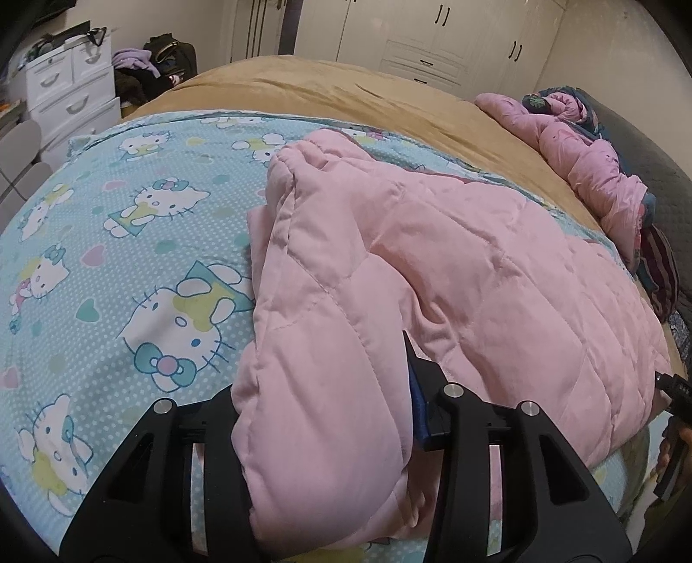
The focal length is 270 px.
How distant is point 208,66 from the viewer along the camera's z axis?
193.6 centimetres

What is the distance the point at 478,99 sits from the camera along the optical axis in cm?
125.3

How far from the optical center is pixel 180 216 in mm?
236

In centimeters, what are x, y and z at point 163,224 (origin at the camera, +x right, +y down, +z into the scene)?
(-18.7, -5.2, 22.3)

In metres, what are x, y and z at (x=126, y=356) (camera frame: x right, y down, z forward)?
(-0.157, 0.058, 0.136)

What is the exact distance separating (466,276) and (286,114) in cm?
46.8

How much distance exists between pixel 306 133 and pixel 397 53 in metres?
2.27

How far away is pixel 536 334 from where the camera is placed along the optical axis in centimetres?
10.0

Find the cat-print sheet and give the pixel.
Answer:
(108, 225)

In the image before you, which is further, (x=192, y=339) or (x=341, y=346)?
(x=192, y=339)

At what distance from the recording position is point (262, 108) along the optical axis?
458mm

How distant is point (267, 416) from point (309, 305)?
38 mm

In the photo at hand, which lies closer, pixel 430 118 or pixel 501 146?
pixel 430 118

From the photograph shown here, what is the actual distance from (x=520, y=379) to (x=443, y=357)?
0.04 metres

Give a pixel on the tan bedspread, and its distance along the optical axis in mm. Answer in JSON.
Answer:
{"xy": [346, 90], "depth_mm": 686}

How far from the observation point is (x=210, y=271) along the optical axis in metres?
0.20

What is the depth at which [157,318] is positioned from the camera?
162mm

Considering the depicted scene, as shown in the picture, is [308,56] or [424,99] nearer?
[424,99]

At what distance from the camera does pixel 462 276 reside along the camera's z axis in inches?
4.79
